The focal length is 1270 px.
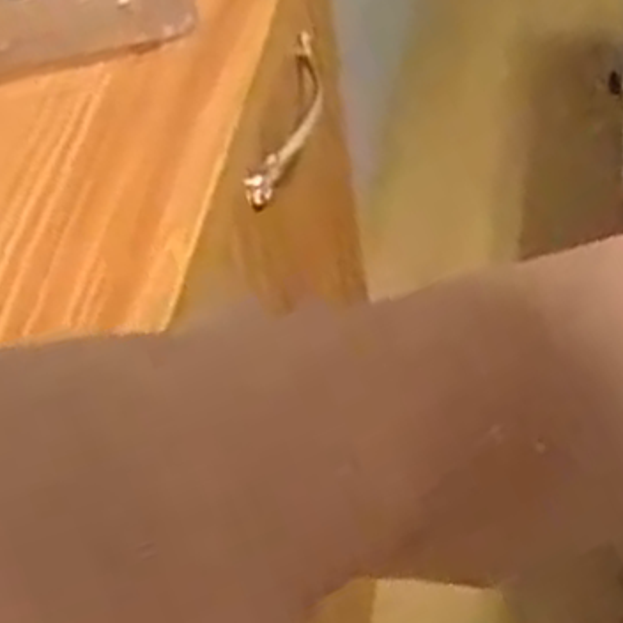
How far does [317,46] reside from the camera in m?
0.706

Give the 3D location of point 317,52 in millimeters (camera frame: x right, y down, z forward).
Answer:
(4, -144, 709)

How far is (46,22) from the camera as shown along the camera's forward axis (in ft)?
1.755

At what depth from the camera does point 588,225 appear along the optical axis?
155.4 cm

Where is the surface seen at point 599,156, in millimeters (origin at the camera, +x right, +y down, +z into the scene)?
(354, -191, 1542)

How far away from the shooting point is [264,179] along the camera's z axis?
2.058ft

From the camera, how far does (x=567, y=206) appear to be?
1.534 m

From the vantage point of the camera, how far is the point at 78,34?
0.529 meters

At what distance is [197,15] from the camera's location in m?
0.534

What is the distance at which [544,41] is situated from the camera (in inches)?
89.68

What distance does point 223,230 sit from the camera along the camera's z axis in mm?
477

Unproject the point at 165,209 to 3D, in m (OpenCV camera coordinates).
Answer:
(-0.052, -0.036, 0.461)
